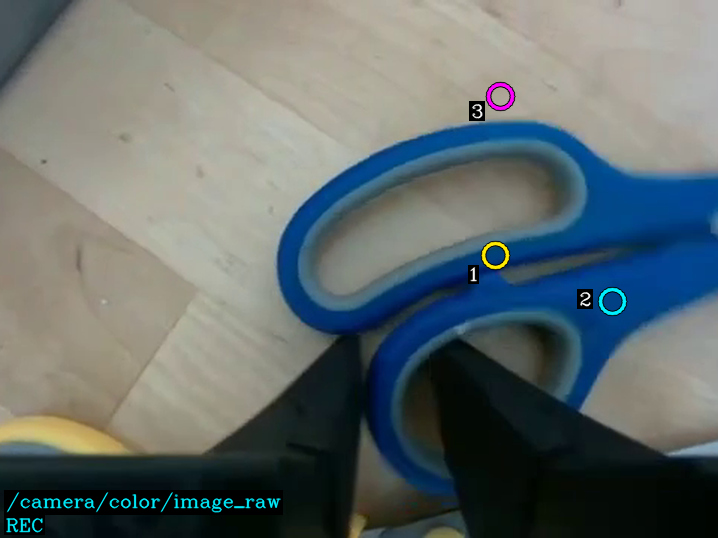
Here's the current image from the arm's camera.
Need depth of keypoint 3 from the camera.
11.8 centimetres
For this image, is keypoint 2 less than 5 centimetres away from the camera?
no
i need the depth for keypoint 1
9.9 centimetres
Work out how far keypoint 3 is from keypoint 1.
4.4 centimetres
